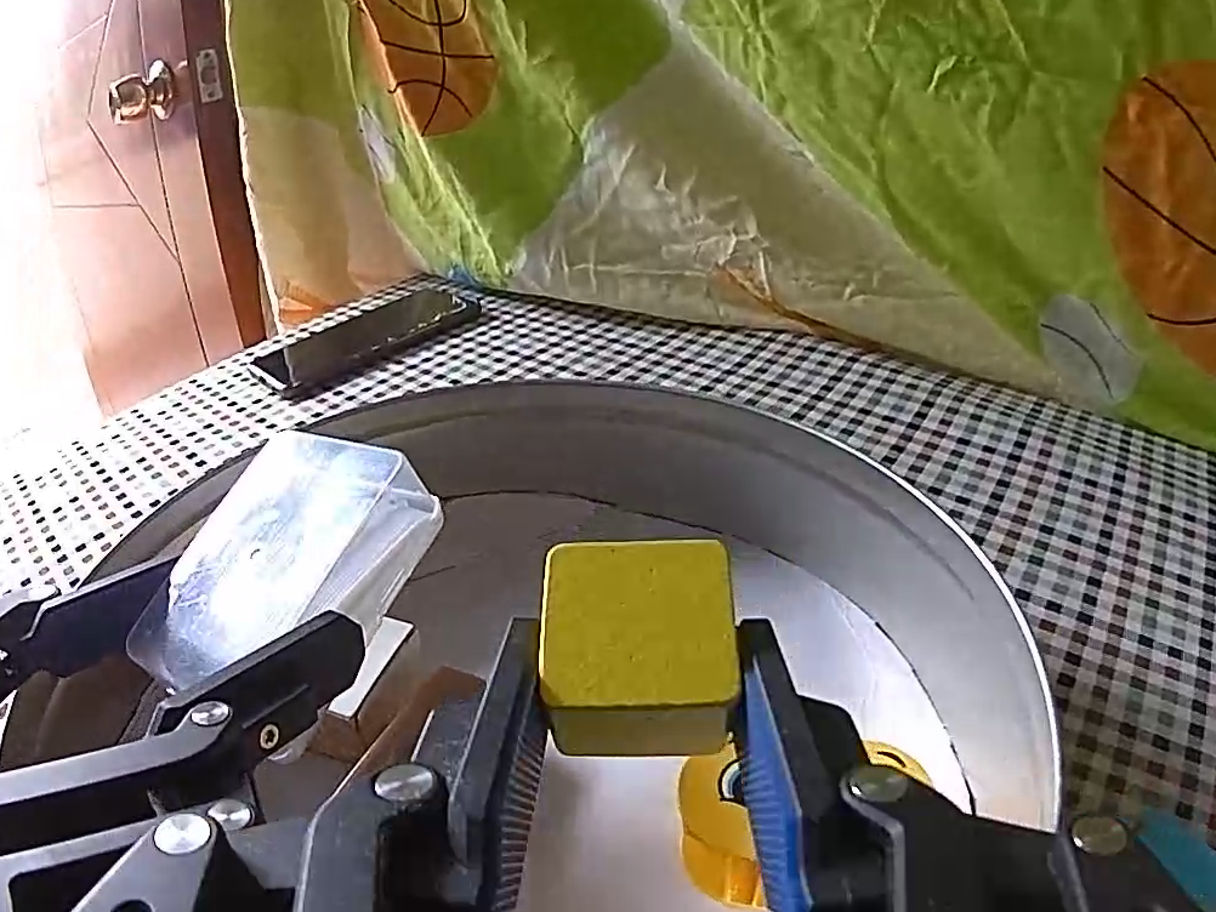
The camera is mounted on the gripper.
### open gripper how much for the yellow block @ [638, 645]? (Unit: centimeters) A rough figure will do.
Around 3 centimeters across.

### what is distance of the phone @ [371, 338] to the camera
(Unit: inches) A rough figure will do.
I'd estimate 19 inches.

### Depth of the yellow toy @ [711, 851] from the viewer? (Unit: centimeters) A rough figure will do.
Roughly 15 centimeters from the viewpoint.

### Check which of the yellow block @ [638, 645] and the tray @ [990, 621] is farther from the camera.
My answer is the tray.

